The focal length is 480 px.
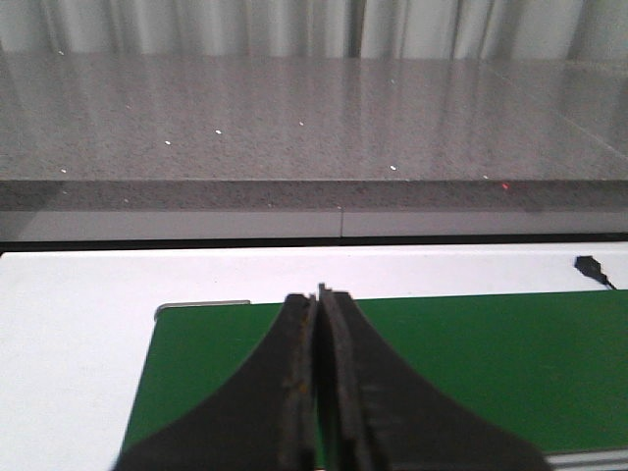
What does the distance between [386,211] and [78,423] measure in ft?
1.259

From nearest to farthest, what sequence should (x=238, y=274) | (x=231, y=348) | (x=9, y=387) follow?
1. (x=231, y=348)
2. (x=9, y=387)
3. (x=238, y=274)

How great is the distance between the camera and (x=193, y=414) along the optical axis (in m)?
0.067

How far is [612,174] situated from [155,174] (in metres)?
0.553

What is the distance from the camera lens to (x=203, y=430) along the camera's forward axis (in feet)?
0.208

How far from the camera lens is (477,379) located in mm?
352

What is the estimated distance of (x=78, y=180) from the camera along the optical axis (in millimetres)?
553

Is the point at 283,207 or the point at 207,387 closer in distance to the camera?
the point at 207,387

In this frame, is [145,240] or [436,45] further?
[436,45]

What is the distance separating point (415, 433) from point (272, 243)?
0.564 metres

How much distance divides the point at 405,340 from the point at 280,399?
1.086 ft

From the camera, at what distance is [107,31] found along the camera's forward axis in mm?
1027

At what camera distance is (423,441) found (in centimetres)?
6.1

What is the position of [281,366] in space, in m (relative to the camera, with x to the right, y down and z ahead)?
(-0.006, 0.026, 0.082)

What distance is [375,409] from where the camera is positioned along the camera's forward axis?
69mm

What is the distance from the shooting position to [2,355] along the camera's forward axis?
0.451m

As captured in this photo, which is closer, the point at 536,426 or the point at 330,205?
the point at 536,426

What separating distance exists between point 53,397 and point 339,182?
35.3cm

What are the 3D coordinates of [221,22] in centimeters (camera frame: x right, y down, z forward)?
(-20.5, -42.0, 106.1)

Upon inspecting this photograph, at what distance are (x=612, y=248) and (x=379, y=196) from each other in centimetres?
31.6

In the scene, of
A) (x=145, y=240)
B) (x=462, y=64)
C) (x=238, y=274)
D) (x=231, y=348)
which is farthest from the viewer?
(x=462, y=64)

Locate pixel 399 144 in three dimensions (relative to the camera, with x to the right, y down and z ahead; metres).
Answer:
(0.117, -0.096, 0.665)

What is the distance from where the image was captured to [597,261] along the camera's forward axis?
1.897 feet
